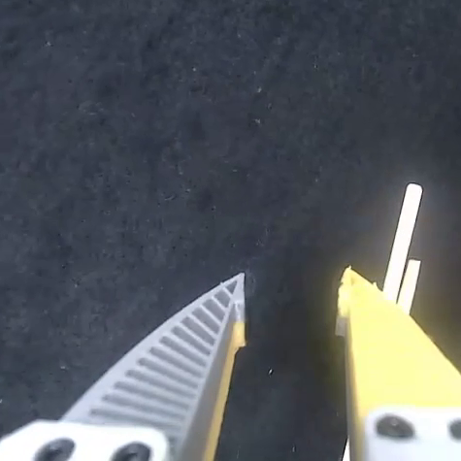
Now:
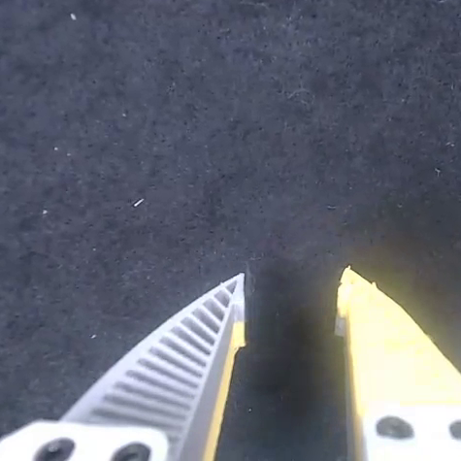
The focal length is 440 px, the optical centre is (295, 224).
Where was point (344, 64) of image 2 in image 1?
[120, 62]
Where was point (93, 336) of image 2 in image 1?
[1, 400]
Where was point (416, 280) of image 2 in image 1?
[288, 233]
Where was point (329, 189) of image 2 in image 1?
[160, 183]
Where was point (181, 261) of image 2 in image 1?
[49, 304]
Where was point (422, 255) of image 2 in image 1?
[283, 207]
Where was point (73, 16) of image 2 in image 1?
out of view
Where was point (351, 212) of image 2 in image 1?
[192, 195]
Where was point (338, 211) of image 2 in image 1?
[179, 199]
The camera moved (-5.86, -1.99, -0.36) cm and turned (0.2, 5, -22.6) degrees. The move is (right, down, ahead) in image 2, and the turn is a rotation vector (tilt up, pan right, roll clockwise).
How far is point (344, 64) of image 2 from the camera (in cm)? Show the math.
Match in image 1: (120, 62)
Lens distortion: small
Corrected for the turn = (120, 62) rotated by (-0.2, -5, 22.6) degrees = (154, -6)
Parallax in x = 154 − 344 = -190 px
Pixels from centre = 154 − 295 = -141 px
Depth = (focal length × move right − pixels from centre × move ahead) / parallax = (440 × (-5.86) − (-141) × (-0.36)) / (-190) = (-2578.4 − 50.76) / (-190) = -2629.16 / (-190) = 13.8 cm
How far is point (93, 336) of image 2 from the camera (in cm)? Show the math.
Match in image 1: (1, 400)
Lens distortion: small
Corrected for the turn = (1, 400) rotated by (-0.2, -5, 22.6) degrees = (-108, 271)
Parallax in x = -108 − 93 = -201 px
Pixels from centre = -108 − 295 = -403 px
Depth = (focal length × move right − pixels from centre × move ahead) / parallax = (440 × (-5.86) − (-403) × (-0.36)) / (-201) = (-2578.4 − 145.08) / (-201) = -2723.48 / (-201) = 13.5 cm
